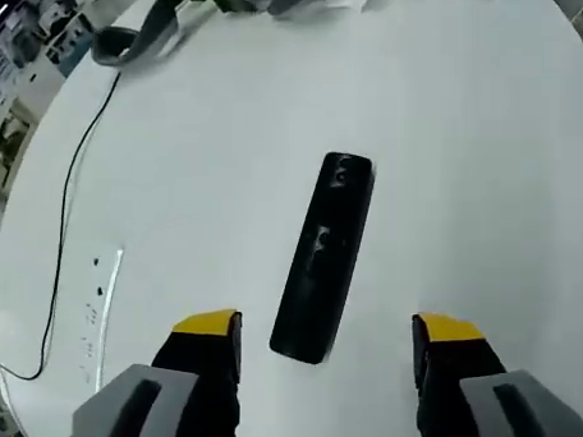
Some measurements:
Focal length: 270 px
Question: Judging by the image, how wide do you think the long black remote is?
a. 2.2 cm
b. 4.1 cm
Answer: b

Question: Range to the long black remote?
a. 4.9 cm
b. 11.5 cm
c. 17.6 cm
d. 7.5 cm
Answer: c

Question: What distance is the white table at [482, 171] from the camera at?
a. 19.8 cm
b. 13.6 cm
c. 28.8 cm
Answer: a

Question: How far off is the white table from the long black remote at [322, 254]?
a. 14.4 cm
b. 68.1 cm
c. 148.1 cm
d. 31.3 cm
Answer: a

